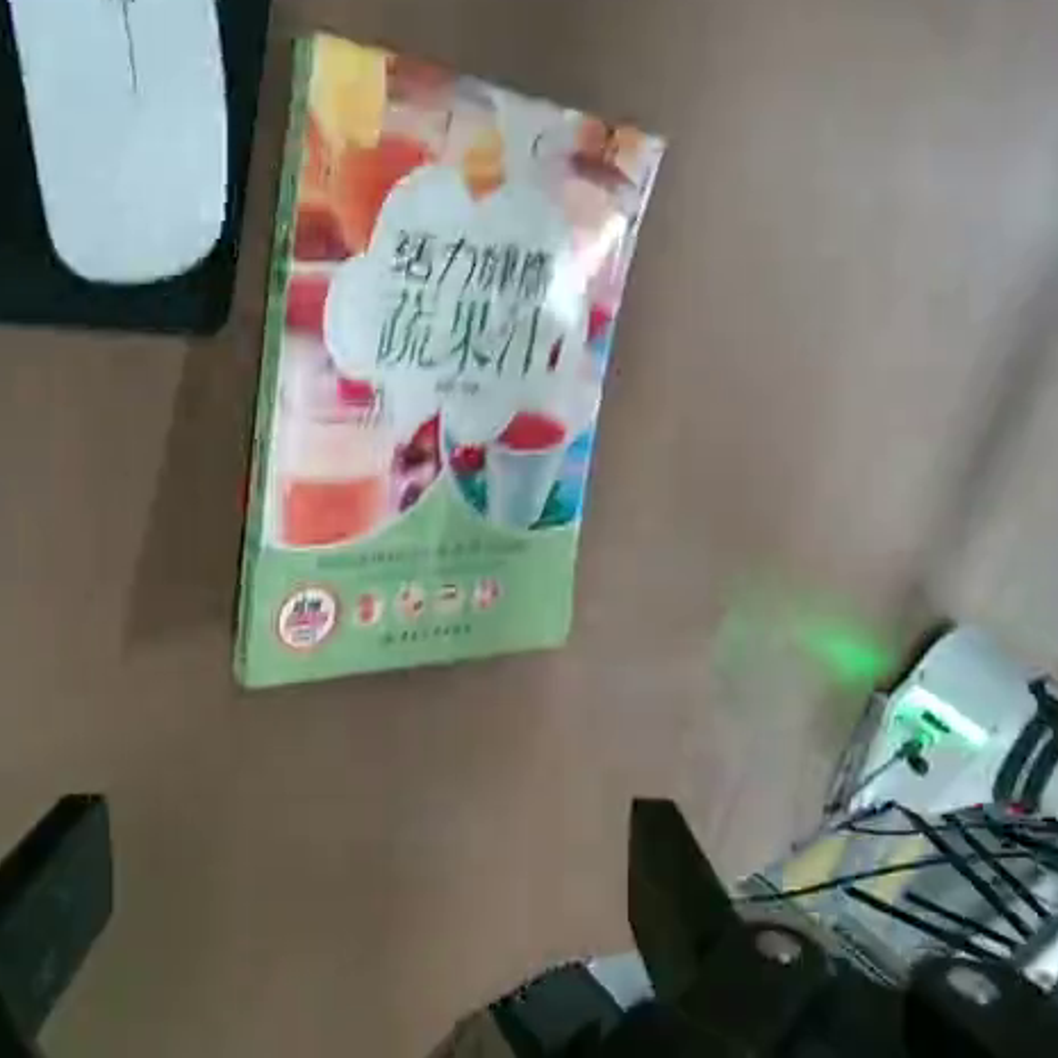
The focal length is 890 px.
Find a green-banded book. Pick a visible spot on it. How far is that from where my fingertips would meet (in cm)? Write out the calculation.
Where the fingertips would meet: at (375, 811), depth: about 15.6 cm
Green-banded book: at (431, 376), depth: about 36.4 cm
Ahead = object depth - fingertip depth = 36.4 - 15.6 = 20.8 cm
Right of the fingertips: about 1.2 cm
Down from the fingertips: about -11.2 cm
Straight-line distance = sqrt(ahead^2 + right^2 + down^2) = sqrt(20.8^2 + 1.2^2 + (-11.2)^2) = 23.7 cm
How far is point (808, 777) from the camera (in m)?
0.858
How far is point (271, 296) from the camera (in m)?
0.317
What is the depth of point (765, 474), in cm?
57.8
